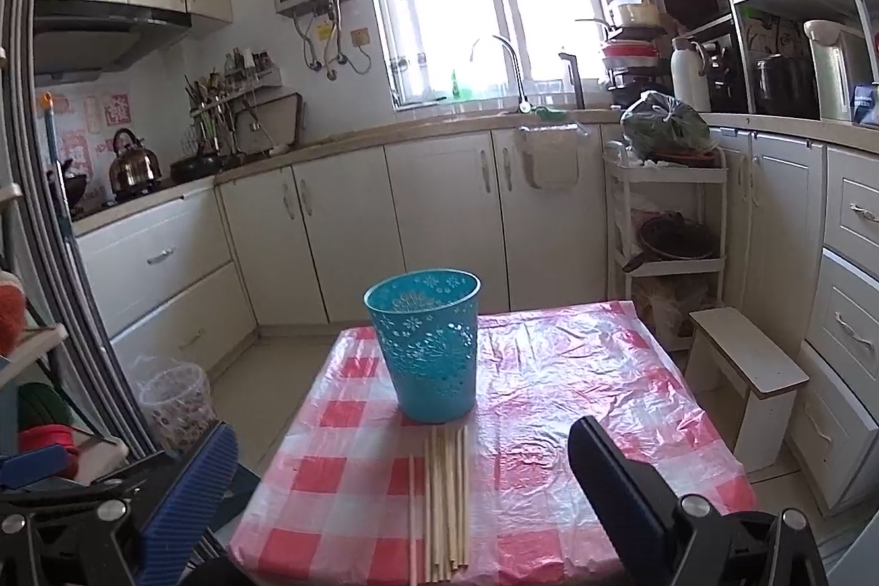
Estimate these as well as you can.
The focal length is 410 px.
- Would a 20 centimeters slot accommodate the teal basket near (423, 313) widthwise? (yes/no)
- Yes.
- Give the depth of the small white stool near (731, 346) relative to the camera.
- 67.3 centimeters.
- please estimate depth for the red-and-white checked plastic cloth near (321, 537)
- 33.8 centimeters.
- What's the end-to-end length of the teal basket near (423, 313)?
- 18.5 centimeters.
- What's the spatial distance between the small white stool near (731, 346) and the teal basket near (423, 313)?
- 75.6 centimeters.
